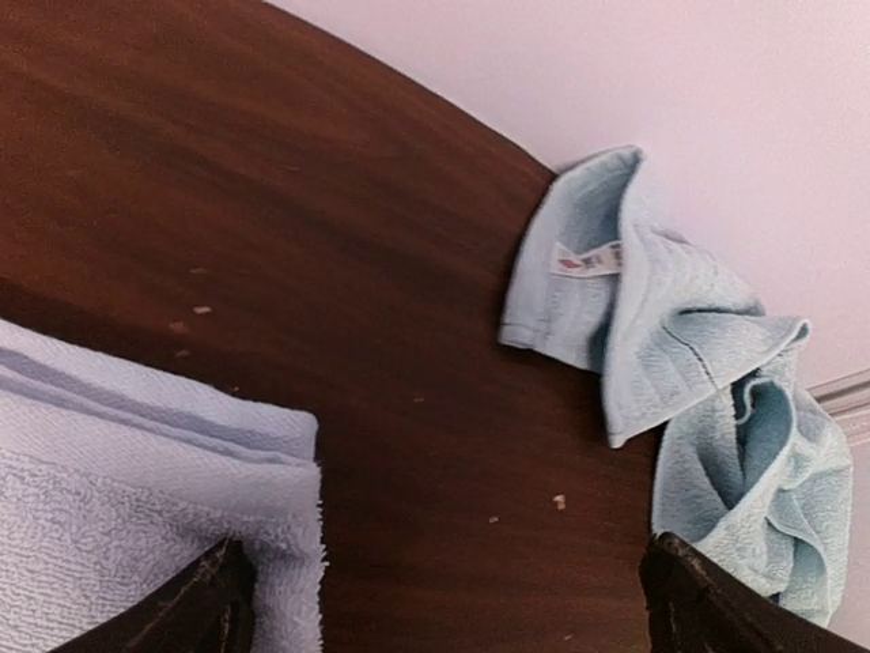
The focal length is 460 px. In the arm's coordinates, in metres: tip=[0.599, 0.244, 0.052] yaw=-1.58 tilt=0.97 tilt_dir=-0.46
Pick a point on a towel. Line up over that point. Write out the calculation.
Towel: at (612, 295)
Where the gripper would land: (385, 559)
Gap right in the image ≈ 0.084 m
Gap up in the image ≈ 0.094 m
Image right, in the arm's axes = (cos(yaw), sin(yaw)) = (cos(-1.58), sin(-1.58)) = (-0.009, -1.000)
Image up, in the arm's axes = (-sin(yaw), cos(yaw)) = (1.000, -0.009)
Move = gap right × image right + gap up × image up = 0.084 × (-0.009, -1.000) + 0.094 × (1.000, -0.009) = (0.093, -0.085) m
New position = tip + move = (0.599, 0.244) + (0.093, -0.085) = (0.692, 0.159) m
Distance to move = √(0.093² + (-0.085)²) = 0.126 m
Lined up to begin with (within 0.02 m)? 0.126 ≥ 0.02, so no
